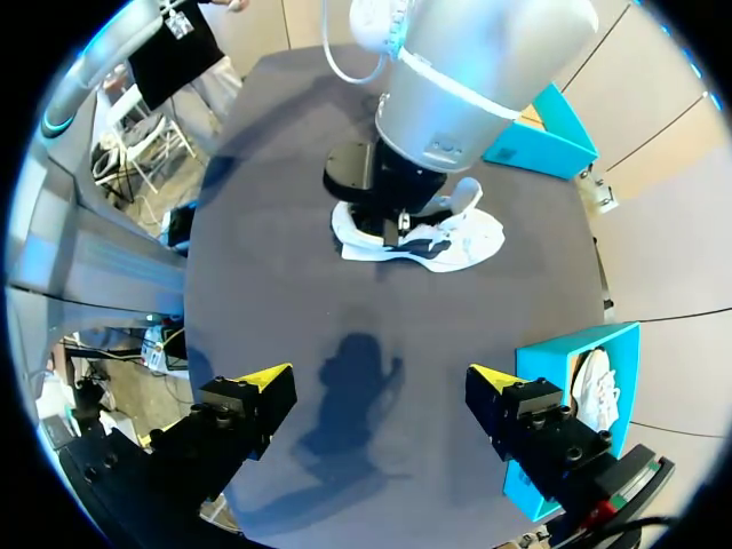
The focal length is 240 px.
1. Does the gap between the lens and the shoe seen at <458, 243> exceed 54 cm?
No
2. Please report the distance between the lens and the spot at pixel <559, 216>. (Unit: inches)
18.1 in or so.
